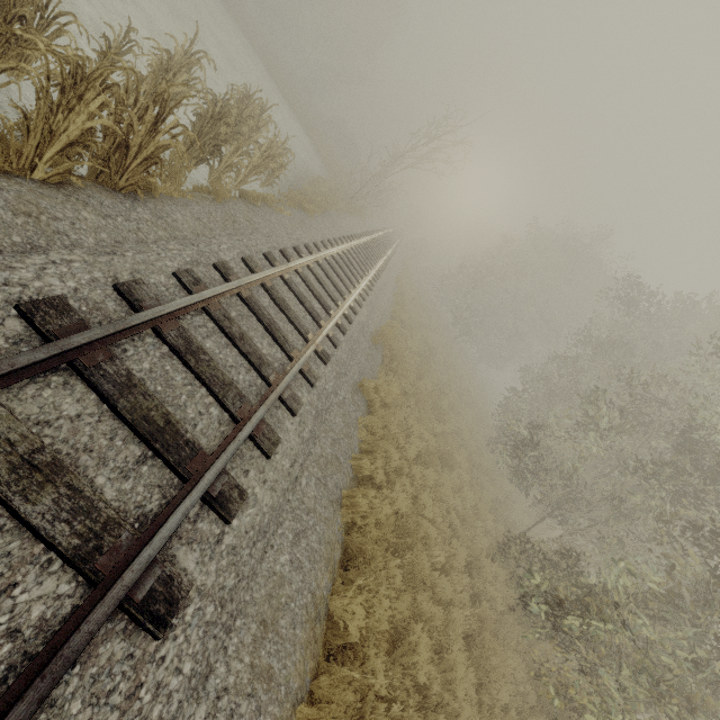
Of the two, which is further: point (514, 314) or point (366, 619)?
point (514, 314)

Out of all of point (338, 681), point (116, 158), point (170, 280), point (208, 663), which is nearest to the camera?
point (208, 663)

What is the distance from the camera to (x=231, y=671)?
2.84 meters

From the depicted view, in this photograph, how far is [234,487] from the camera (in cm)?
356

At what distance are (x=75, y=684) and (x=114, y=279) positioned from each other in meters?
3.37

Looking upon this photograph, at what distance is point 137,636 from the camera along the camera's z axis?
235 centimetres

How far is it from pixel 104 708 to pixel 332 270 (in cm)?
1039

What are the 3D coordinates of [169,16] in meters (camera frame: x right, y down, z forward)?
(-7.91, -14.25, 14.93)

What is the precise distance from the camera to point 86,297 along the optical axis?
340 centimetres

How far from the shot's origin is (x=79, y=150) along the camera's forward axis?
4.49 metres

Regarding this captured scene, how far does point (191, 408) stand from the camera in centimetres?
373

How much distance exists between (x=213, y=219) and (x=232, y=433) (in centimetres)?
466

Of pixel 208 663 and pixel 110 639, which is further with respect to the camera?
pixel 208 663

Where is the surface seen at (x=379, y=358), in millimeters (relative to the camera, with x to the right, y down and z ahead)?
(621, -53, 11359)

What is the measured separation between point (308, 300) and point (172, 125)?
13.0 feet

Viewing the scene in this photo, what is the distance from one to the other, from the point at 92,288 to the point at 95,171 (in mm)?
2567

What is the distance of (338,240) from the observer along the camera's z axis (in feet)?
47.5

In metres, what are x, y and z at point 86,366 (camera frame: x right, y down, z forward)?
(-2.27, 0.05, 2.98)

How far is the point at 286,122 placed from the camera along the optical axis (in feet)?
84.9

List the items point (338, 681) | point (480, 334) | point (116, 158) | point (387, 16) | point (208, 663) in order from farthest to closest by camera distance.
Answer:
point (387, 16)
point (480, 334)
point (116, 158)
point (338, 681)
point (208, 663)

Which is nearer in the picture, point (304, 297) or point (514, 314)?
point (304, 297)

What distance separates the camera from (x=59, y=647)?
1.97 m

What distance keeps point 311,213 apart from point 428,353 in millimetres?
9103
